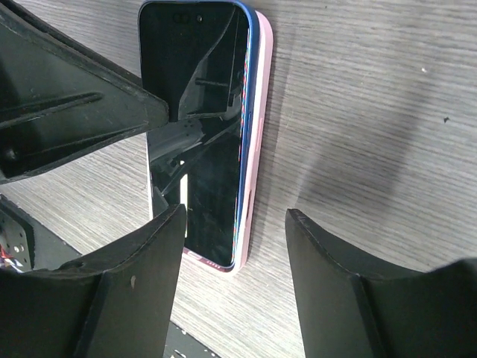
- What is the remaining forward travel for the fingers to reach the phone located at x=207, y=40? A rough figure will do. Don't use digits.
- Fifty-one millimetres.
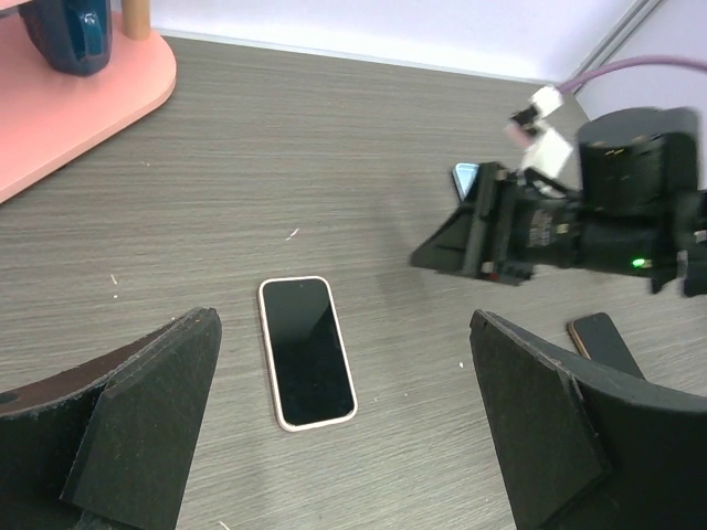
- What is the remaining forward travel for the fingers to reach the phone located at x=307, y=363? A rough figure will do. Don't use digits.
- One hundred thirteen millimetres.
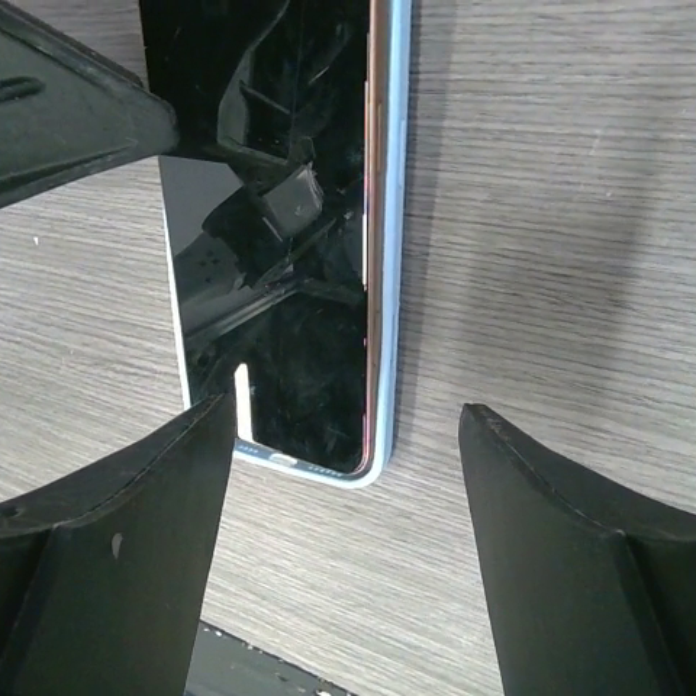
- What is the remaining forward travel for the fingers to reach the phone located at x=286, y=90? A rough figure will do. Don't use digits.
- Sixty-nine millimetres.
